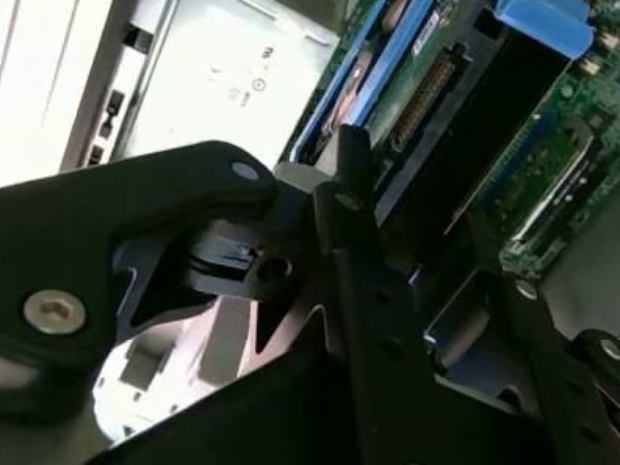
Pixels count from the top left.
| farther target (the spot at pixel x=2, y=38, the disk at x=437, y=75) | spot at pixel x=2, y=38 |
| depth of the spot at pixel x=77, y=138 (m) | 0.324 |
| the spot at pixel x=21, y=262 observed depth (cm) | 7.5 |
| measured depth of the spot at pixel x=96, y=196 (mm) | 91 |
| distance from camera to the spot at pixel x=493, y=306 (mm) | 119 |
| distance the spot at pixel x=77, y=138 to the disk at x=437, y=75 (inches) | 9.5 |
